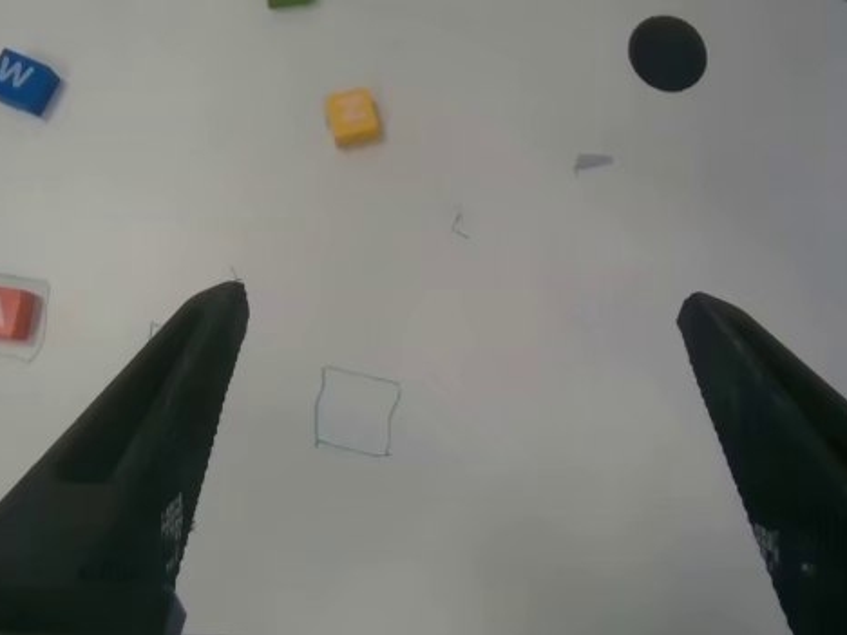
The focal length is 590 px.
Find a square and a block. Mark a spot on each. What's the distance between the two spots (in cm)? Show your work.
Square: at (359, 397), depth ≈ 37.1 cm
Block: at (20, 82), depth ≈ 35.9 cm
Gap in the image plane ≈ 28.6 cm
Depth gap = 37.1 − 35.9 = 1.2 cm
Distance = √(gap in the image plane² + depth gap²) = √(28.6² + 1.2²) = 28.6 cm
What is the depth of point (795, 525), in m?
0.08
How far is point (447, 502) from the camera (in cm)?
36.9
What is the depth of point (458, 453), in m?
0.37
